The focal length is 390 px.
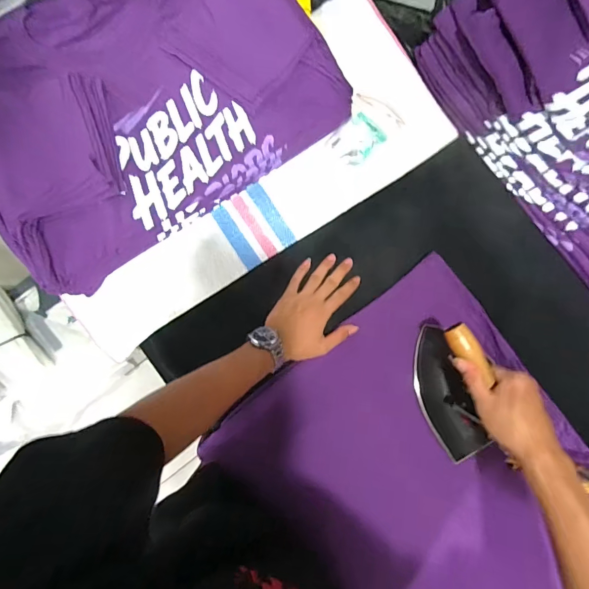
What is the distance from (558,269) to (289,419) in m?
0.49

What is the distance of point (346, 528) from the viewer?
57.8 cm

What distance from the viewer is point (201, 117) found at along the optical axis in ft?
1.96

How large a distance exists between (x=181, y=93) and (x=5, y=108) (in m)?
0.24

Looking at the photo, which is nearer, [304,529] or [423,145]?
[304,529]

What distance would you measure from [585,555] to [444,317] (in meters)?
0.32

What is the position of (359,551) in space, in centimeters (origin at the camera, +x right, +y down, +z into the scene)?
(9.7, 37.9, 56.9)

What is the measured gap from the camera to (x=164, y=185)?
1.918 feet

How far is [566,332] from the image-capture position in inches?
24.97

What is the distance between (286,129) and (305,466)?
518mm

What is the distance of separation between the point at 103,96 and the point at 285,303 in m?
0.41

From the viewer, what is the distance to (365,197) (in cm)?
62.7

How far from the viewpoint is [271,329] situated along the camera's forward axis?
578mm

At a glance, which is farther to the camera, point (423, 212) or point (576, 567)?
point (423, 212)

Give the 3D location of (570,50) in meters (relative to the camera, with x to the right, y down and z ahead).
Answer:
(0.363, -0.319, 0.496)

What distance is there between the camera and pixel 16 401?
1.15 metres

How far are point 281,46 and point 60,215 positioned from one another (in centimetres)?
39.3

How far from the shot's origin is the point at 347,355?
0.61 meters

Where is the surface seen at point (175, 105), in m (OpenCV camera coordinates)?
(-0.180, -0.289, 0.598)

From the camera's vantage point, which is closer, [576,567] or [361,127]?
[576,567]

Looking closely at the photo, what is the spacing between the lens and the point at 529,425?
1.457 feet
